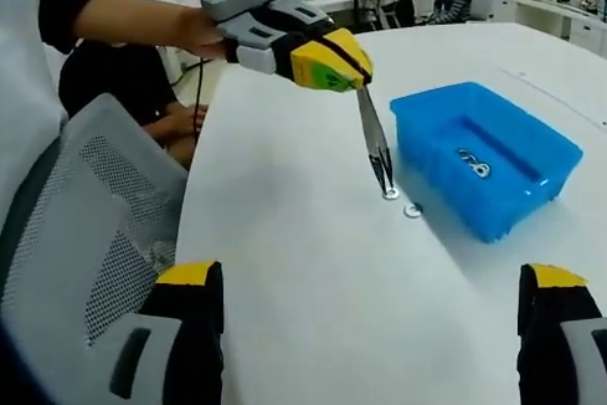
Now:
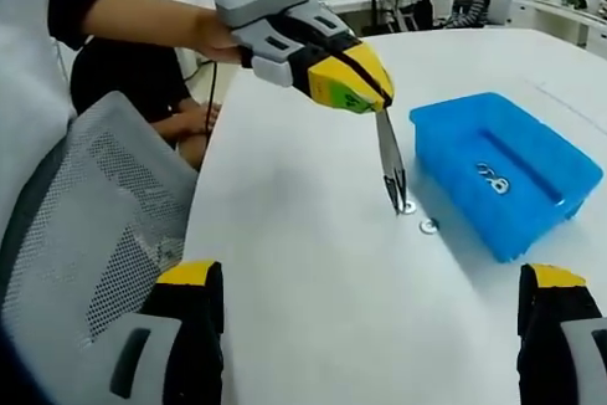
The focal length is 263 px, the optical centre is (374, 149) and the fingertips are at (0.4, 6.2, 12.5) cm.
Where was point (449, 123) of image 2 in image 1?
[430, 112]
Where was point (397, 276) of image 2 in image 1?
[385, 259]
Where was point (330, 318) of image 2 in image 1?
[323, 305]
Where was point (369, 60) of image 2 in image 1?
[348, 42]
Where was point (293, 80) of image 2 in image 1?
[276, 65]
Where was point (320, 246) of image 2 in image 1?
[311, 234]
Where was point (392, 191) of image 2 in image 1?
[379, 171]
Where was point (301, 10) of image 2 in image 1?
[282, 2]
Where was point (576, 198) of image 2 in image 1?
[557, 179]
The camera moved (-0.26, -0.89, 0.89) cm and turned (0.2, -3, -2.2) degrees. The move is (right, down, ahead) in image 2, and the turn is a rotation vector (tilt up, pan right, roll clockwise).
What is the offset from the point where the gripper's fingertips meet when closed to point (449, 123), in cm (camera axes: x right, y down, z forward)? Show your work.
Same point in image 1: (430, 112)
Lens distortion: small
Corrected for the turn = (430, 112) rotated by (-0.2, 3, 2.2) degrees = (446, 115)
Parallax in y = 115 - 123 = -8 px, too small to triangulate
Depth by eye ≈ 28.5 cm
Right of the camera ≈ 8.5 cm
Down from the camera ≈ -2.9 cm
Offset = (right, down, depth) - fingertips = (8.5, -2.9, 28.5) - (0.4, 6.2, 12.5) = (8.1, -9.1, 16.0) cm
Is that point where the fingertips would close? no
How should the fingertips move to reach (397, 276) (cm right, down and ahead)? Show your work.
Same point in image 1: (385, 259)
Lens distortion: too large to triangulate
Depth by eye ≈ 17.6 cm
Right of the camera ≈ 1.7 cm
Down from the camera ≈ 9.3 cm
Offset = (right, down, depth) - fingertips = (1.7, 9.3, 17.6) - (0.4, 6.2, 12.5) = (1.3, 3.1, 5.1) cm
Is that point where the fingertips would close? no
